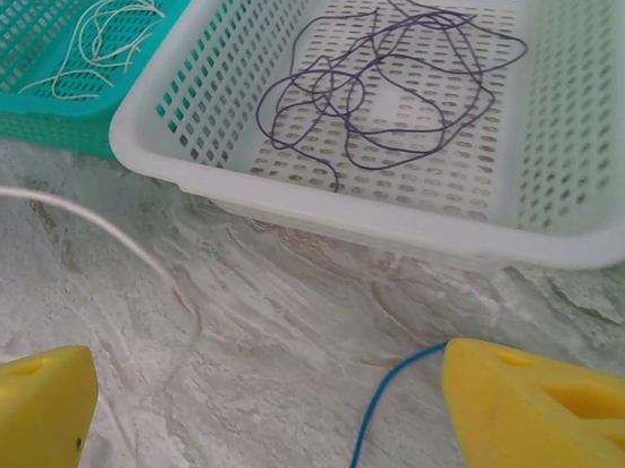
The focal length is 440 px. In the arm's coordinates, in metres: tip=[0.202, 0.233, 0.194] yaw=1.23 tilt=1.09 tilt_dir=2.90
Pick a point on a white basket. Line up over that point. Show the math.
White basket: at (353, 213)
Spot straight below the gripper: (336, 456)
Error right in the image ≈ 0.025 m
Error up in the image ≈ 0.081 m
Image right, in the arm's axes = (cos(yaw), sin(yaw)) = (cos(1.23), sin(1.23)) = (0.334, 0.942)
Image up, in the arm's axes = (-sin(yaw), cos(yaw)) = (-0.942, 0.334)
Move = error right × image right + error up × image up = 0.025 × (0.334, 0.942) + 0.081 × (-0.942, 0.334) = (-0.068, 0.051) m
Target = tip + move = (0.202, 0.233) + (-0.068, 0.051) = (0.134, 0.284) m
Distance to move = √((-0.068)² + 0.051²) = 0.085 m
Lined up to begin with (within 0.02 m)? 0.085 ≥ 0.02, so no
